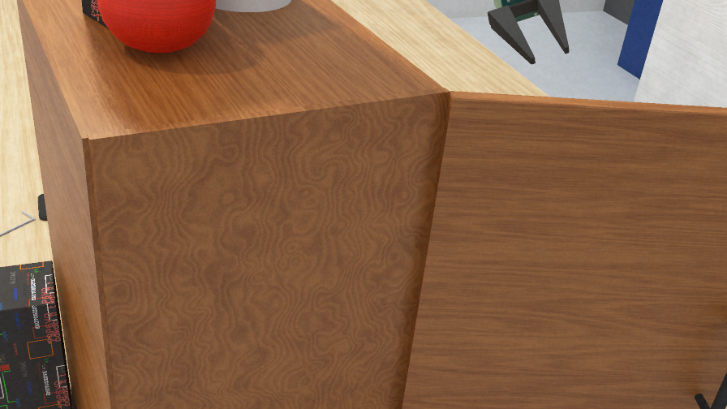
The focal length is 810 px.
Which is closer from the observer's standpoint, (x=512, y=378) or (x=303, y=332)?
(x=303, y=332)

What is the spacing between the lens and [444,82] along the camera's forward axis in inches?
71.68

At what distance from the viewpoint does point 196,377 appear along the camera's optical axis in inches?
24.34

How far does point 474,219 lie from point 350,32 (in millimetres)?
185

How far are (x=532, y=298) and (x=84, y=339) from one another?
38.2 centimetres

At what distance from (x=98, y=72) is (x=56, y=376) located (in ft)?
1.368

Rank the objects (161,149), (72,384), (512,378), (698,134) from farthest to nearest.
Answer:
1. (72,384)
2. (512,378)
3. (698,134)
4. (161,149)

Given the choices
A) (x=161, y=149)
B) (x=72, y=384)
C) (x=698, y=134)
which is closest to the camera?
(x=161, y=149)

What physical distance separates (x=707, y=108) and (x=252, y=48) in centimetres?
34.5

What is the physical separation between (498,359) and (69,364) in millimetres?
500

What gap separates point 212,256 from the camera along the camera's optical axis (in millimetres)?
565

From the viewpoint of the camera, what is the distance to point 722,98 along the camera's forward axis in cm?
197.6

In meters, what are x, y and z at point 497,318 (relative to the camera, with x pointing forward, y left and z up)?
(0.690, -0.114, -0.097)

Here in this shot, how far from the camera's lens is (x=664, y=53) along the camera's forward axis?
2136mm

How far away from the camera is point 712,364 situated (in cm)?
73.4

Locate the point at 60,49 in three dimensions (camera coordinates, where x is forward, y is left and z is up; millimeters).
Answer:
(587, 219, 112)

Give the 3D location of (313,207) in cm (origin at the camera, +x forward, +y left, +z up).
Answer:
(58.4, 3.6, -0.2)

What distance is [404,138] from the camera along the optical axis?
1.932ft

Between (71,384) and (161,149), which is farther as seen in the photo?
(71,384)

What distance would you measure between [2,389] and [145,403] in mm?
307

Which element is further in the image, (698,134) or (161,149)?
(698,134)

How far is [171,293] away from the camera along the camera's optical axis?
0.566m

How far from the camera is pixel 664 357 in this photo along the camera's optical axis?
72.6 centimetres
